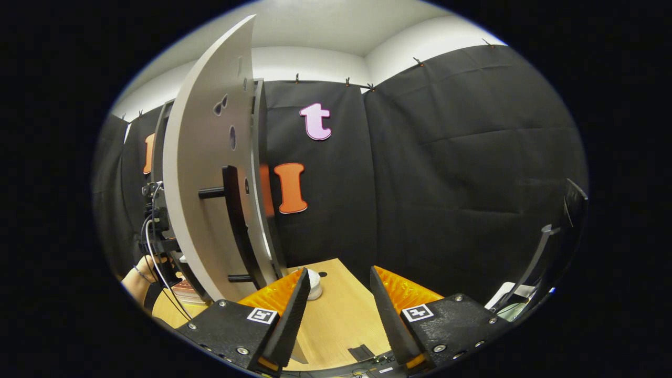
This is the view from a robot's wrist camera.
<question>Quick one: the spot at pixel x=384, y=275 nearer the lens than the spot at pixel x=339, y=183? (Y/N)</question>
<answer>Y</answer>
<question>What's the range from the camera to the spot at pixel x=356, y=203, in inches? A rough figure will do.</question>
<answer>42 inches</answer>
<question>How much farther from the camera is the spot at pixel x=316, y=196 than the spot at pixel x=428, y=147, in inches? A rough figure will do.</question>
<answer>11 inches</answer>
<question>Range to the spot at pixel x=283, y=219, in inches? A rough figure will do.</question>
<answer>37 inches</answer>
<question>From this vantage point, how far off is the spot at pixel x=393, y=81, in inches? A rough figure will do.</question>
<answer>32 inches</answer>
<question>Measure the spot at pixel x=428, y=147 to the spot at pixel x=393, y=81, straight line. Use inches. A rough figure will do.</question>
<answer>23 inches</answer>
<question>The spot at pixel x=356, y=203 is how far from the spot at pixel x=283, y=219, in inches? A rough figure will do.</question>
<answer>19 inches</answer>
